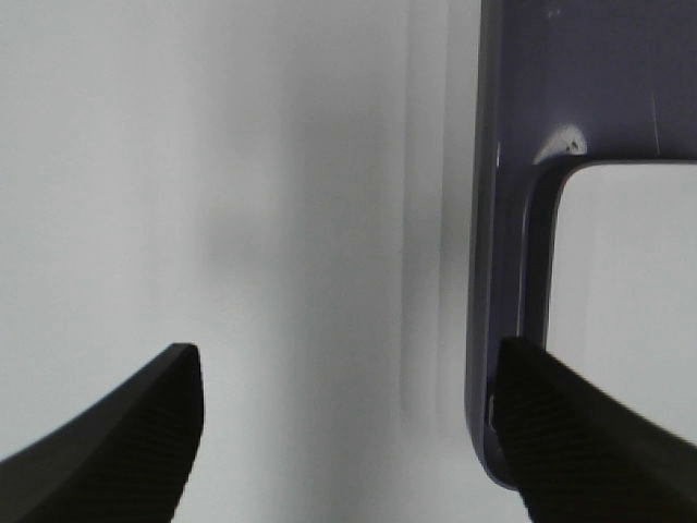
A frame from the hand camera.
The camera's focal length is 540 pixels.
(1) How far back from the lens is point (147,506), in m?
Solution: The distance between the lens and point (147,506) is 0.091 metres.
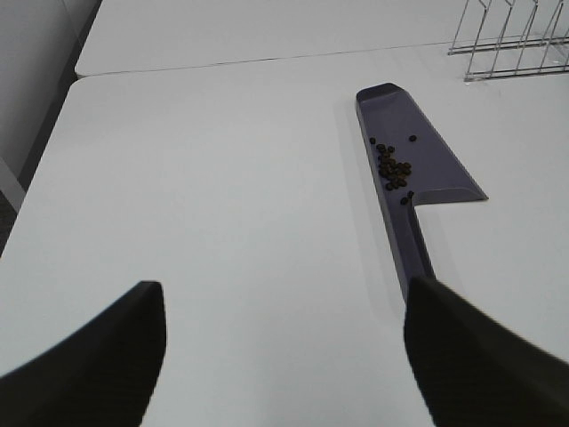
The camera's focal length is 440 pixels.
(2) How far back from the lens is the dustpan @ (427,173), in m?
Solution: The distance between the lens and the dustpan @ (427,173) is 0.510 metres.
